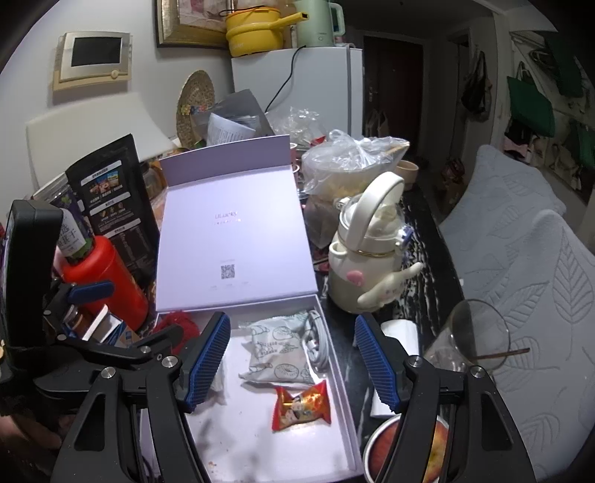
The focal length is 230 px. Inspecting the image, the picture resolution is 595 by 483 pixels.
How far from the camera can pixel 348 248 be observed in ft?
0.82

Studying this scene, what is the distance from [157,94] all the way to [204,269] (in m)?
0.60

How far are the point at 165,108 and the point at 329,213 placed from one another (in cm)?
61.0

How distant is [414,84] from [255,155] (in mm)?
3616

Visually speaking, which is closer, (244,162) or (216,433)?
(216,433)

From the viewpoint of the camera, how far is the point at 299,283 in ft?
0.95

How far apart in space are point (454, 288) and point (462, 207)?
0.48m

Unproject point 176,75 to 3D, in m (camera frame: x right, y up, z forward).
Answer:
(-0.384, 0.588, 0.512)

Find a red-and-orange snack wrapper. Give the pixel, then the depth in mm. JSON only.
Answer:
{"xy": [301, 405], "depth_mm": 201}

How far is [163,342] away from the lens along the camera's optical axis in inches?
5.21

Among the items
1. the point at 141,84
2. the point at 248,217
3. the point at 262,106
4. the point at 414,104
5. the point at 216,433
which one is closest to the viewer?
the point at 216,433

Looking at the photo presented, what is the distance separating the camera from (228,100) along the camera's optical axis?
0.41 meters

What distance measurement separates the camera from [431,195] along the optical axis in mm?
2095

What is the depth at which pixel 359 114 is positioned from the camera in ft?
2.40

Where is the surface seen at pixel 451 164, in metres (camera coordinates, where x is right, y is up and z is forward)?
(1.626, 0.916, 1.805)

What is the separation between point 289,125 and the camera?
554 mm

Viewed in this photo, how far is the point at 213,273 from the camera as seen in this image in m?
0.29

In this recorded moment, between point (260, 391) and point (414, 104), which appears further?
point (414, 104)
